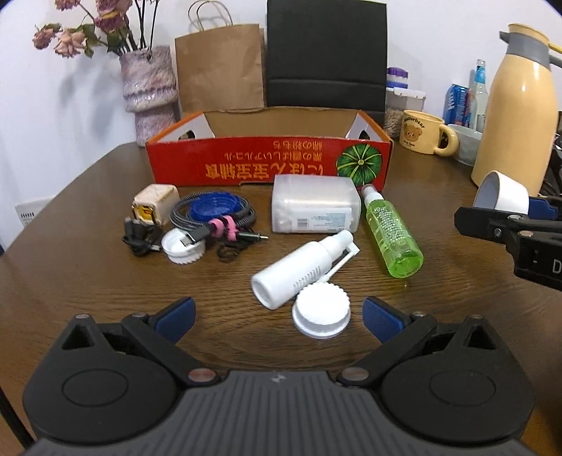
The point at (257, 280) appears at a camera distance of 17.7 centimeters.
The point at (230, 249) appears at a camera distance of 24.2 centimeters.
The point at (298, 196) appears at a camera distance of 24.0 centimeters.
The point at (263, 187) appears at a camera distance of 34.3 centimeters.
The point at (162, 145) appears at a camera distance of 31.5 centimeters.
